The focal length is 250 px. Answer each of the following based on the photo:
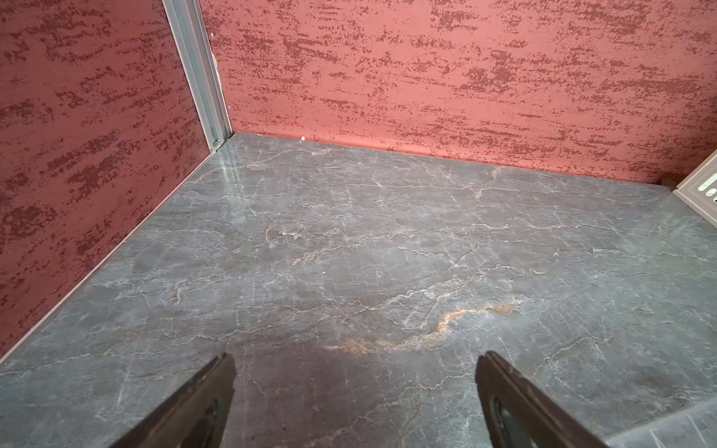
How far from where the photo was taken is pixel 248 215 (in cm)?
28.3

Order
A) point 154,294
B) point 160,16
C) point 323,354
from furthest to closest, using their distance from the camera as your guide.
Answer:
point 160,16
point 154,294
point 323,354

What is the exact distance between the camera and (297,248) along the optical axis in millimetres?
255

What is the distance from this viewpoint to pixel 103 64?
0.855 feet

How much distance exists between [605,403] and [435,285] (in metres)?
0.13

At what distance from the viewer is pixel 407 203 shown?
0.32 meters

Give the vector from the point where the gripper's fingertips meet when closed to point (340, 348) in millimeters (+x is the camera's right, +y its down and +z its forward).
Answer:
(-11, 39, 95)

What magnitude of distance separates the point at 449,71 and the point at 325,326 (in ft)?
1.20

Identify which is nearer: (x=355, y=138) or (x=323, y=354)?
(x=323, y=354)

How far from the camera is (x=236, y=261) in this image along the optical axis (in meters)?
0.24

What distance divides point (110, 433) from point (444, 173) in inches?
15.89

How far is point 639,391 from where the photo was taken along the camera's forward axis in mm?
186

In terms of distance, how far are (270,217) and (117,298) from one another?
141 millimetres

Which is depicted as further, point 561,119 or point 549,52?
point 561,119

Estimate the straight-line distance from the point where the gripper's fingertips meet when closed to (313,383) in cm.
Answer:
9.9

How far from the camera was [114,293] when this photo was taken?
0.21 meters

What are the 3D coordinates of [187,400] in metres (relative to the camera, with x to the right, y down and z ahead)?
(-0.047, 0.047, 0.071)

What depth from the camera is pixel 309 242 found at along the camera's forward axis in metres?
0.26

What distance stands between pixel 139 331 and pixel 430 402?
216 millimetres

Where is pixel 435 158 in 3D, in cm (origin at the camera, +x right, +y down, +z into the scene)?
(13.0, -9.7, 40.7)

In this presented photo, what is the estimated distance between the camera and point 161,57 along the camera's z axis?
330mm

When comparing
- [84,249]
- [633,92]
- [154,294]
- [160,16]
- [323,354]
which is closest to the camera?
[323,354]

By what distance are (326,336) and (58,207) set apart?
0.915 feet

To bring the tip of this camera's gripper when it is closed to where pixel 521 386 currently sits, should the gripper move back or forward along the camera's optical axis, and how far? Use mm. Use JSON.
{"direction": "back", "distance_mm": 22}

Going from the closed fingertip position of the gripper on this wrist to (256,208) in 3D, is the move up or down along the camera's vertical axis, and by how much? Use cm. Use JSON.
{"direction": "up", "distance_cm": 6.5}

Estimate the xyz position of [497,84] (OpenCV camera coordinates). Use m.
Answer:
(0.209, -0.188, 0.368)

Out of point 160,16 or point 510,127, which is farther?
point 510,127
